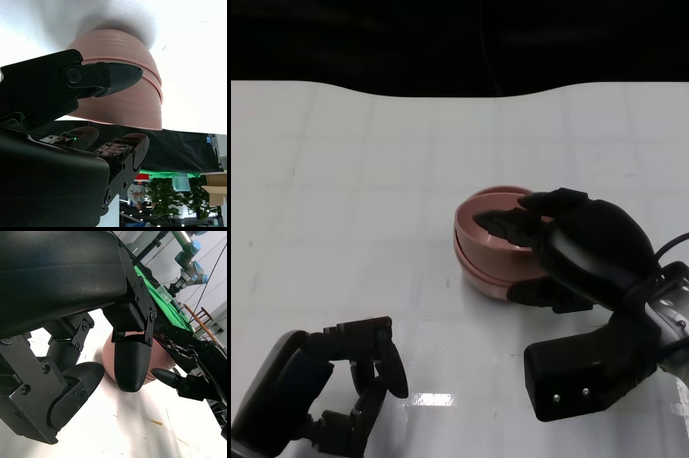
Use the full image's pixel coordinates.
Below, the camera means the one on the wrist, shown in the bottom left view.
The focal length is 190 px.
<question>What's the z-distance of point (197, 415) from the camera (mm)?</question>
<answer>Approximately 555 millimeters</answer>
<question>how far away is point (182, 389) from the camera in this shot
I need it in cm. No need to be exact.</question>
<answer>Approximately 28 centimeters</answer>
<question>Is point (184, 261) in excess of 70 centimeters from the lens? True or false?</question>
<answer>True</answer>
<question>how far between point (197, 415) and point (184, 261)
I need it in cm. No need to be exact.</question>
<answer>Approximately 114 centimeters</answer>
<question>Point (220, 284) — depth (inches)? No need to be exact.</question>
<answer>Approximately 85 inches</answer>
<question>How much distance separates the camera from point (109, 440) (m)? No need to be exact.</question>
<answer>Approximately 0.24 meters</answer>
